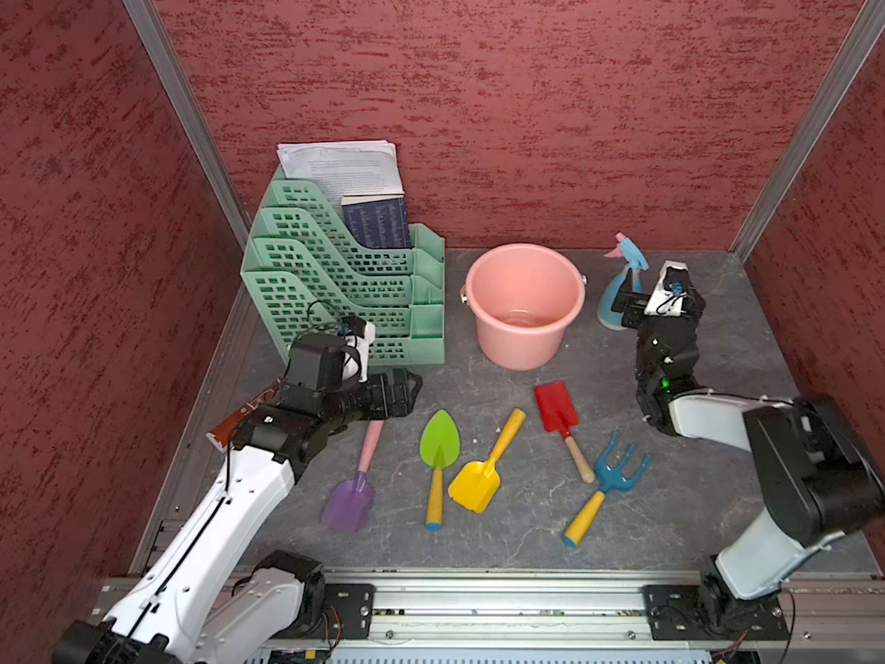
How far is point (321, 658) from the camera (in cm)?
73.1
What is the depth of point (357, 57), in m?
0.898
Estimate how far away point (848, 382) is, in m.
0.911
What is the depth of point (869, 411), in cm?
86.8
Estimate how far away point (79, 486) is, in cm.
72.3
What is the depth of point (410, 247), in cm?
112.9
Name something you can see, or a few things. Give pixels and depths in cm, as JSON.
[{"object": "blue toy rake yellow handle", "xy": [611, 480], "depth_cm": 89.4}, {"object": "yellow toy scoop", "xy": [474, 486], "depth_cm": 86.9}, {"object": "red toy spade wooden handle", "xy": [559, 414], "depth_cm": 96.2}, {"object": "green toy trowel", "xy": [440, 437], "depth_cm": 92.7}, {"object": "dark blue booklet", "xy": [379, 224], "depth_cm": 110.0}, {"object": "white paper sheets", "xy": [359, 169], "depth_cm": 103.0}]
